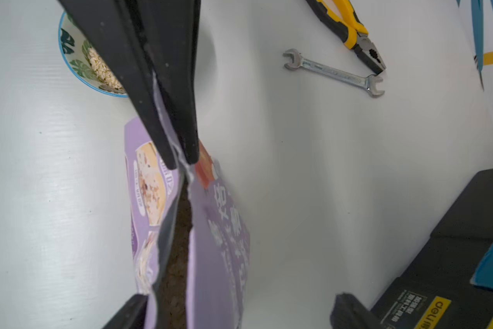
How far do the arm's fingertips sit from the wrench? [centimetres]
33.4 cm.
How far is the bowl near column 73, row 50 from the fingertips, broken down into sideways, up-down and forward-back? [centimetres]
Left by 16.7 cm, up by 6.1 cm, forward by 21.0 cm.
